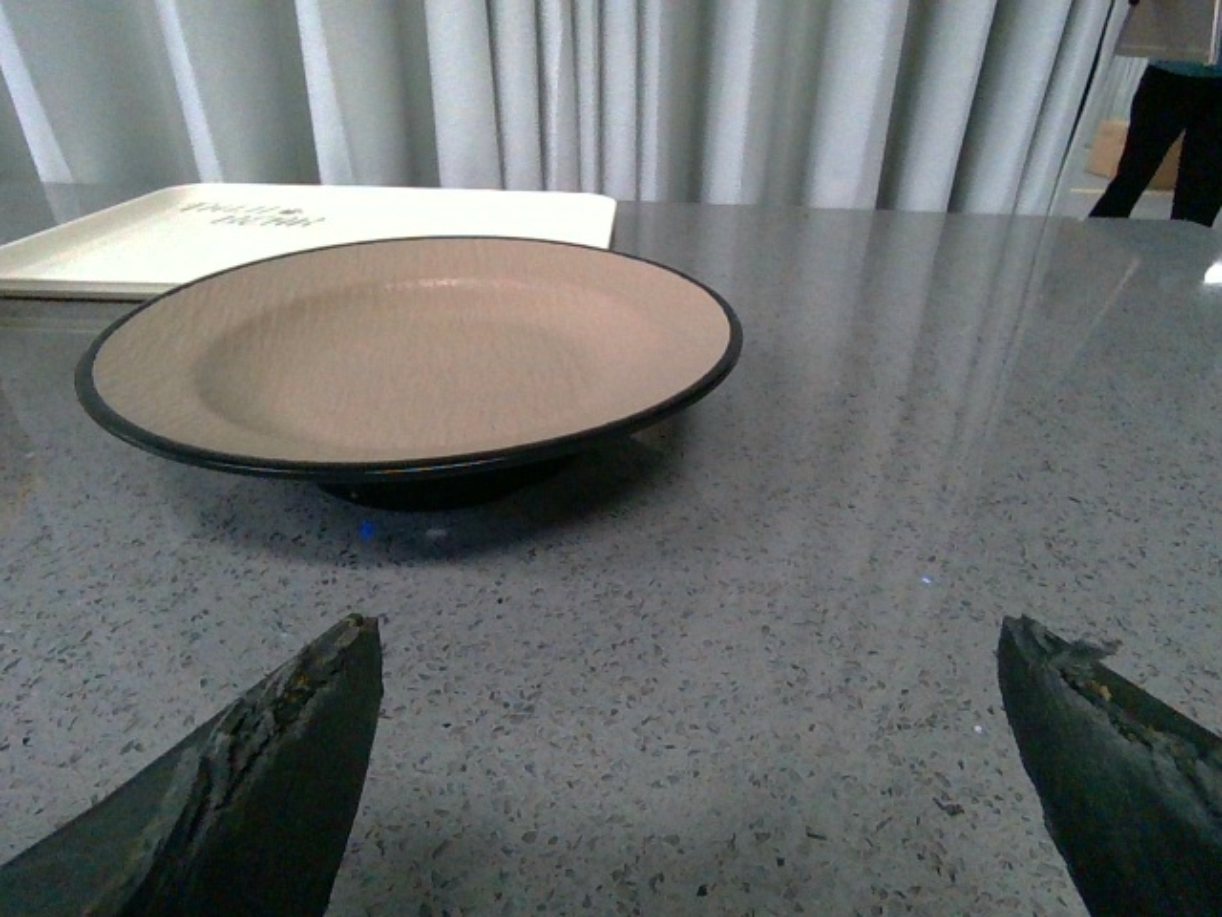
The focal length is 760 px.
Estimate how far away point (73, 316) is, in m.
0.421
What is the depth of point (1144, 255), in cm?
56.1
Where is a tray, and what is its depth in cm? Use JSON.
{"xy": [172, 237], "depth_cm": 57.6}
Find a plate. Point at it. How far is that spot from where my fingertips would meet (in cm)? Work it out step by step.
Where the fingertips would meet: at (671, 638), depth: about 10.0 cm
Plate: at (401, 358), depth: about 31.3 cm
Forward = object depth - fingertip depth = 31.3 - 10.0 = 21.3 cm
Right of the fingertips: about -9.4 cm
Down from the fingertips: about -6.8 cm
Total distance = sqrt(forward^2 + right^2 + down^2) = sqrt(21.3^2 + (-9.4)^2 + (-6.8)^2) = 24.3 cm
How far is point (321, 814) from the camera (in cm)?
8.4
